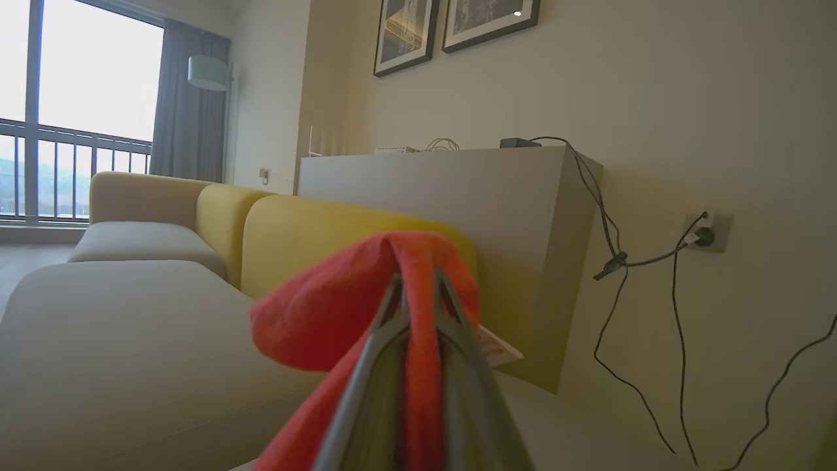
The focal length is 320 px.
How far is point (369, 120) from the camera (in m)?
1.646
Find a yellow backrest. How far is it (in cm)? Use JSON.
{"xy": [297, 227], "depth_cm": 97.0}
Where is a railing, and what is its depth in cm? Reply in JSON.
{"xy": [76, 152], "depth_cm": 226.4}
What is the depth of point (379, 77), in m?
1.603
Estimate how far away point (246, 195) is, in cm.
144.6
